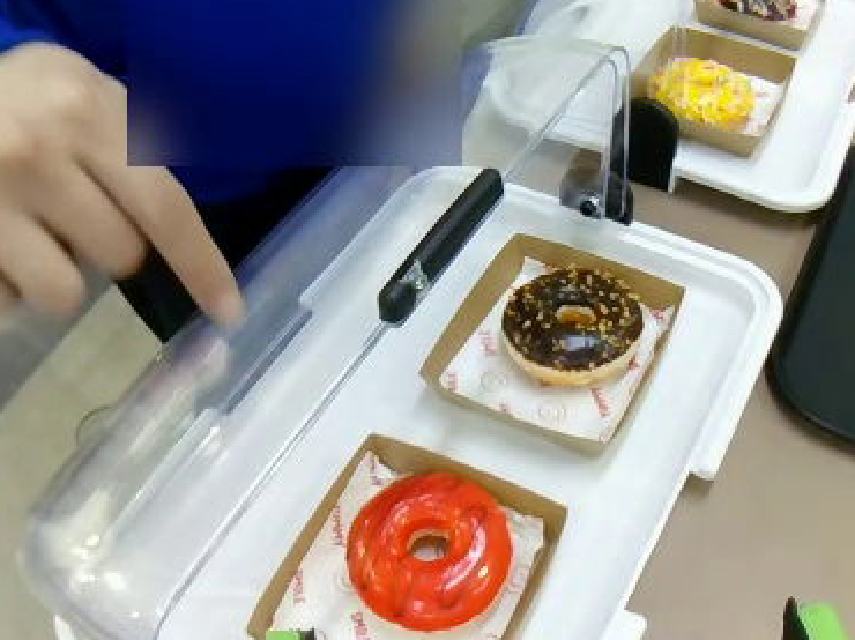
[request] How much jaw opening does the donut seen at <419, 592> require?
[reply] Looks like 9 centimetres.
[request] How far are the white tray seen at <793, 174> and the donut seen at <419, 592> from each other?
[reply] Just about 48 centimetres.
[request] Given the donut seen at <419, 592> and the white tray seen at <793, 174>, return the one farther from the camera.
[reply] Farther: the white tray
